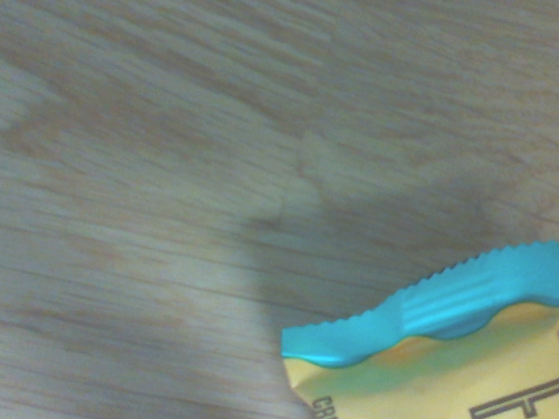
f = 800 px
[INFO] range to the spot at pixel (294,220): 16.1 cm
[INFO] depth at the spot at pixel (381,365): 14.2 cm
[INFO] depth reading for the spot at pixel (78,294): 15.6 cm
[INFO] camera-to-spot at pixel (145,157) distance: 16.0 cm
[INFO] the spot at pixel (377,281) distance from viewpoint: 16.0 cm
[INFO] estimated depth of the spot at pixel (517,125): 16.6 cm
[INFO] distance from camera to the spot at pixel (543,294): 14.5 cm
